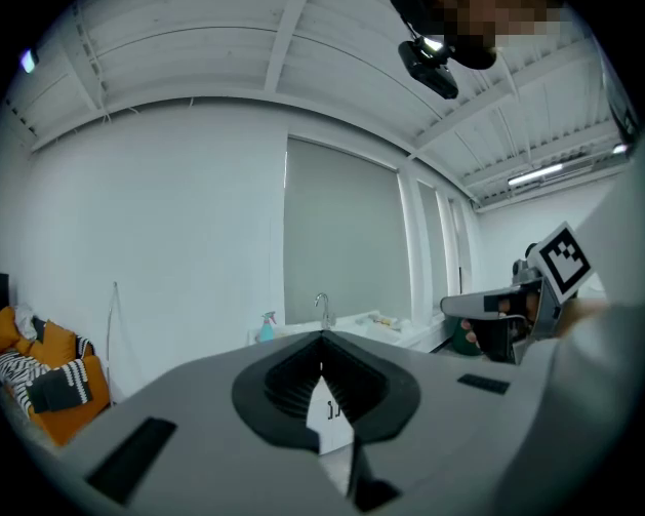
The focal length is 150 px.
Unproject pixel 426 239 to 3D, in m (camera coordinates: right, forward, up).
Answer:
(1.275, 1.694, 0.226)

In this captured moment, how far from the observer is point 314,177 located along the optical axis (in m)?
1.344

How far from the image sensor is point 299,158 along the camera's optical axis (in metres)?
1.302

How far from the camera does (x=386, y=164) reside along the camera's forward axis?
68.45 inches

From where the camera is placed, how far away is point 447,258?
212.6 cm

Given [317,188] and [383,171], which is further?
[383,171]

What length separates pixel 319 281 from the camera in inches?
50.23

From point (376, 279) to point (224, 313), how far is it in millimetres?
1354

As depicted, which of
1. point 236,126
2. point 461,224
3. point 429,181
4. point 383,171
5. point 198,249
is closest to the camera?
point 198,249

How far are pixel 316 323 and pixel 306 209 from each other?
91.5 cm

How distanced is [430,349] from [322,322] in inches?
65.78

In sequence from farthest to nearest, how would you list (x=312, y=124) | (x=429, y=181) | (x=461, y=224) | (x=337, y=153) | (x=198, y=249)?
(x=461, y=224)
(x=429, y=181)
(x=337, y=153)
(x=312, y=124)
(x=198, y=249)

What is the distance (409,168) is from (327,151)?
1167 mm

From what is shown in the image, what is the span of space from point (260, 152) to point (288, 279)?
1017mm

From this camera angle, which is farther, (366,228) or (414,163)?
(414,163)

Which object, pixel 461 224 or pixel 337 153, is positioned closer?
pixel 337 153

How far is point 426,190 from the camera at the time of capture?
81.80 inches

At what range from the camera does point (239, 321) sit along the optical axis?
0.849 meters

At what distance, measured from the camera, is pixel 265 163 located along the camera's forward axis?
1010 millimetres

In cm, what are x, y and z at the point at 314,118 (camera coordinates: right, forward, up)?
(-8.1, 122.9, 139.4)

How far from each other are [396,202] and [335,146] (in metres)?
0.989

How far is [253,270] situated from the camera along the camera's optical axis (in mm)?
920

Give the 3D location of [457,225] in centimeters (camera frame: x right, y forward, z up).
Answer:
(272.0, 249.4, 65.5)
